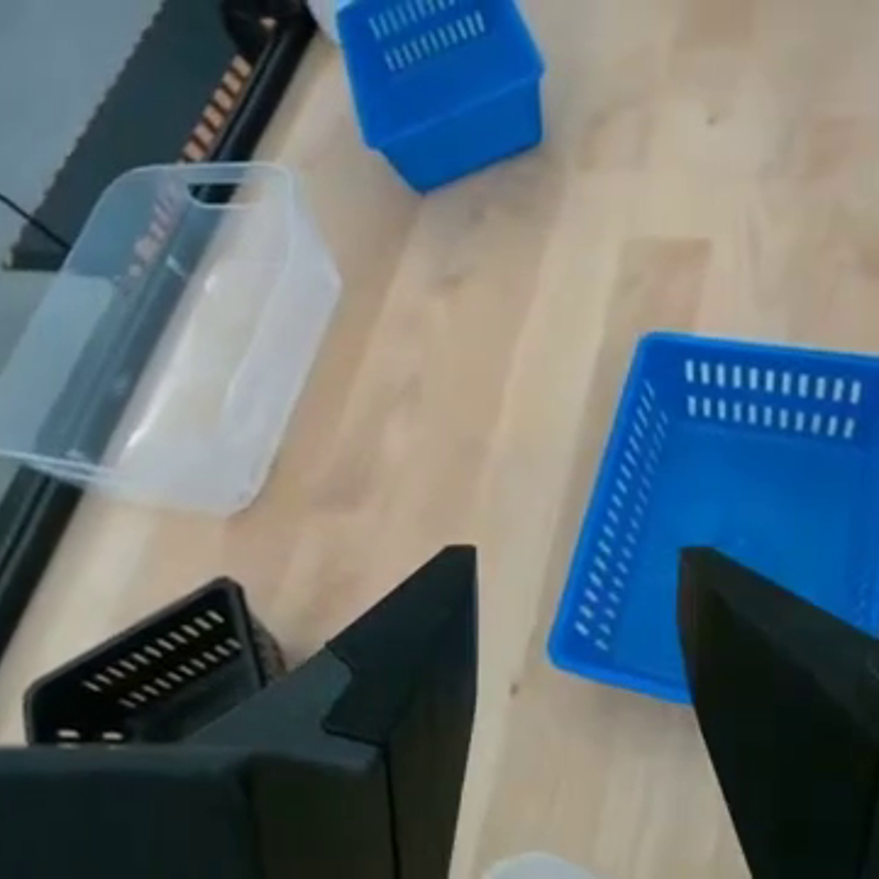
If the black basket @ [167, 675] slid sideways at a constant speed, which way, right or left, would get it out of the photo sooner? left
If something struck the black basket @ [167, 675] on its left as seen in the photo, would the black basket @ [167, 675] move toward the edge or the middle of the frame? the middle
